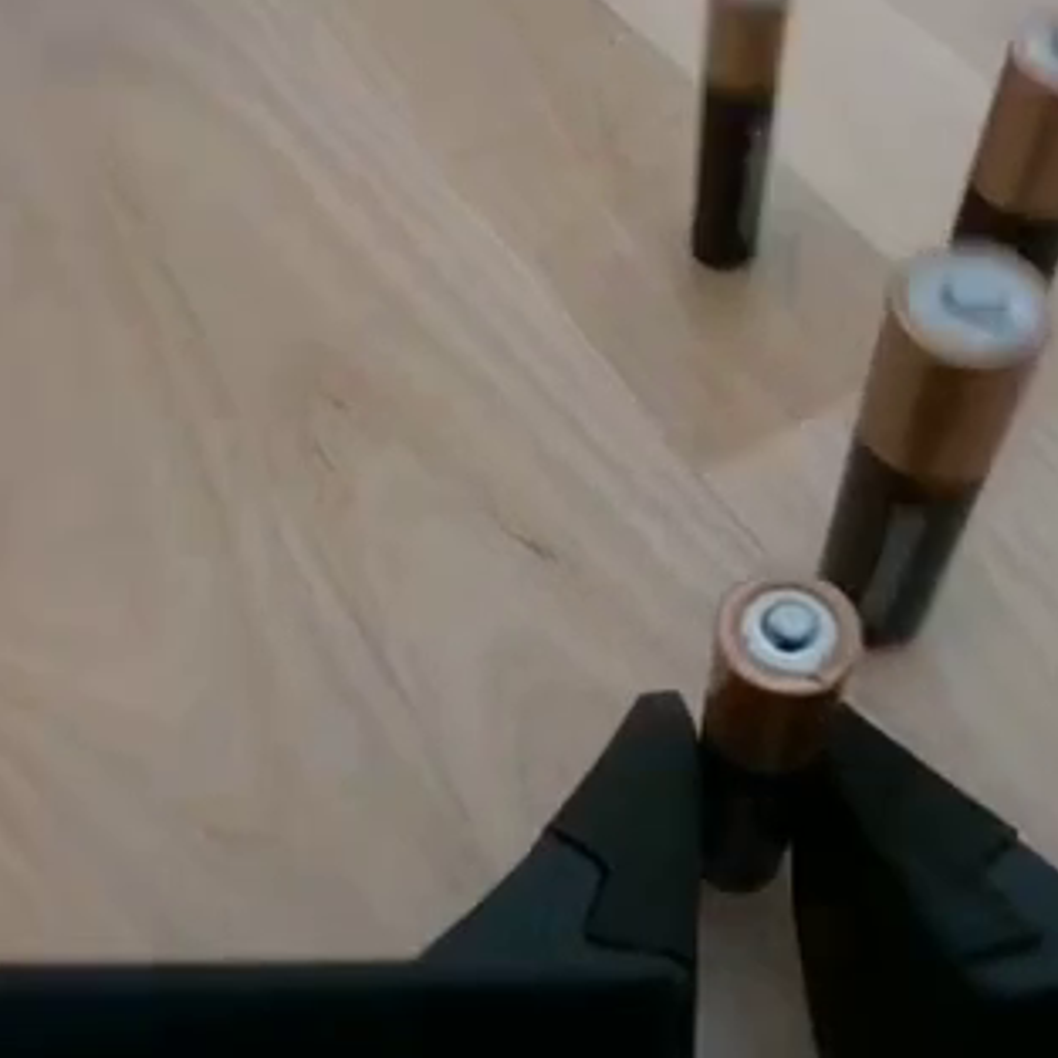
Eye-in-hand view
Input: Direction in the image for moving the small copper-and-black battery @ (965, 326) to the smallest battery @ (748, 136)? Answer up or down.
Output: up
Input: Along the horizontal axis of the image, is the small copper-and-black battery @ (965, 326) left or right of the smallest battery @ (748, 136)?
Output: right
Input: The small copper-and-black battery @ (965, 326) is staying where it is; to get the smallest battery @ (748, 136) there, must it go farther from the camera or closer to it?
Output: closer
